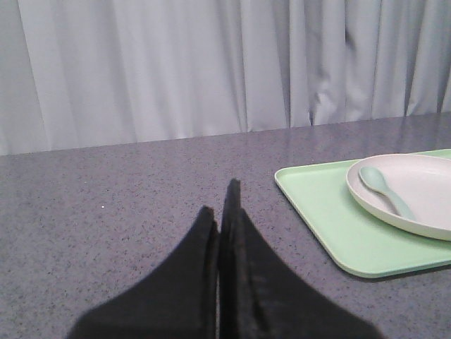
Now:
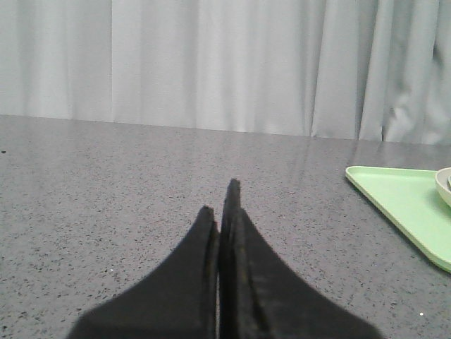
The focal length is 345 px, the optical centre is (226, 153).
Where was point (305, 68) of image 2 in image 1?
[232, 70]
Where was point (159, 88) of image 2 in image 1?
[92, 109]
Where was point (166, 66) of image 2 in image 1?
[95, 86]
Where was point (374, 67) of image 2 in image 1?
[294, 60]
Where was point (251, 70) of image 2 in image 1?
[180, 79]
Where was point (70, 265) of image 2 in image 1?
out of view
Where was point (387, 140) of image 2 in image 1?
[316, 123]
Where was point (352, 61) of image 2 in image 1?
[274, 58]
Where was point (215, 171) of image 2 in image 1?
[157, 196]
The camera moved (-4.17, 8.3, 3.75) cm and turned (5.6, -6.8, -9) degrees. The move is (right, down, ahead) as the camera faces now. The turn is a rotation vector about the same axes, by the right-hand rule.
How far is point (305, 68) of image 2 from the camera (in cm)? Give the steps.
In image 1: (232, 70)
Lens distortion: small
Without the rotation = (232, 70) rotated by (-5.6, 6.8, 9) degrees = (283, 109)
Shift in y = 109 - 68 = 41 px
Pixels from centre = 109 - 153 = -44 px
Depth = (focal length · move down - pixels from centre · move ahead) / shift = (345 · 8.3 - (-44) · 3.75) / 41 = (2863.5 - (-165)) / 41 = 3028.5 / 41 = 73.9 cm
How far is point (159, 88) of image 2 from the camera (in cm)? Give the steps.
In image 1: (92, 109)
Lens distortion: small
Without the rotation = (92, 109) rotated by (-5.6, 6.8, 9) degrees = (144, 128)
Shift in y = 128 - 88 = 40 px
Pixels from centre = 128 - 153 = -25 px
Depth = (focal length · move down - pixels from centre · move ahead) / shift = (345 · 8.3 - (-25) · 3.75) / 40 = (2863.5 - (-93.75)) / 40 = 2957.25 / 40 = 73.9 cm
